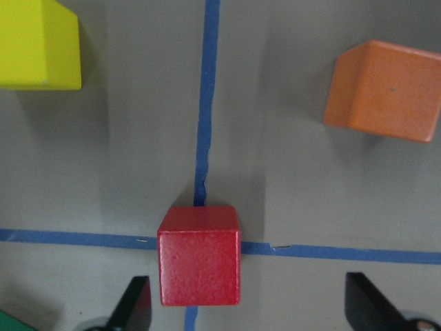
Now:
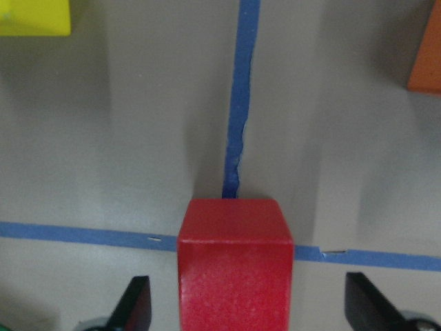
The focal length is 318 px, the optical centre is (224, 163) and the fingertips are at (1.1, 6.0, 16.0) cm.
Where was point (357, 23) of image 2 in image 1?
[284, 78]
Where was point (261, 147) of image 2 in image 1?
[221, 167]
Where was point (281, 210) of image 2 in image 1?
[238, 213]
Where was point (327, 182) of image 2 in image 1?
[272, 193]
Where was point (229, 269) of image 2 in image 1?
[195, 251]
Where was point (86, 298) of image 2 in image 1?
[86, 292]
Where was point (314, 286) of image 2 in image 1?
[268, 275]
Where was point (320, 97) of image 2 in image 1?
[262, 130]
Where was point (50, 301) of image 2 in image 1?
[57, 295]
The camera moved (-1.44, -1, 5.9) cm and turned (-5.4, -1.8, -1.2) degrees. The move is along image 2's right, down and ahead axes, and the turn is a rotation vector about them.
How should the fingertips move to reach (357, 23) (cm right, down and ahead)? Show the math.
In image 1: (284, 78)
Lens distortion: small
Corrected for the turn = (284, 78) rotated by (5.4, 1.8, 1.2) degrees = (299, 46)
Disparity in x = 299 - 357 = -58 px
Pixels from centre = 299 - 224 = 75 px
Depth = (focal length × move right - pixels from centre × move ahead) / disparity = (318 × (-1.44) - 75 × 5.9) / (-58) = (-457.92 - 442.5) / (-58) = -900.42 / (-58) = 15.5 cm
Right of the camera = (x - centre x) × depth / focal length = (357 - 224) × 15.5 / 318 = 6.5 cm
Down from the camera = (y - centre y) × depth / focal length = (23 - 163) × 15.5 / 318 = -6.8 cm
Offset = (right, down, depth) - fingertips = (6.5, -6.8, 15.5) - (1.1, 6.0, 16.0) = (5.4, -12.8, -0.5) cm
Between the fingers? no
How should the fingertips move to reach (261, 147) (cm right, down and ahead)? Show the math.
In image 1: (221, 167)
Lens distortion: small
Corrected for the turn = (221, 167) rotated by (5.4, 1.8, 1.2) degrees = (231, 137)
Disparity in x = 231 - 261 = -30 px
Pixels from centre = 231 - 224 = 7 px
Depth = (focal length × move right - pixels from centre × move ahead) / disparity = (318 × (-1.44) - 7 × 5.9) / (-30) = (-457.92 - 41.3) / (-30) = -499.22 / (-30) = 16.6 cm
Right of the camera = (x - centre x) × depth / focal length = (261 - 224) × 16.6 / 318 = 1.9 cm
Down from the camera = (y - centre y) × depth / focal length = (147 - 163) × 16.6 / 318 = -0.8 cm
Offset = (right, down, depth) - fingertips = (1.9, -0.8, 16.6) - (1.1, 6.0, 16.0) = (0.8, -6.8, 0.6) cm
Between the fingers? no
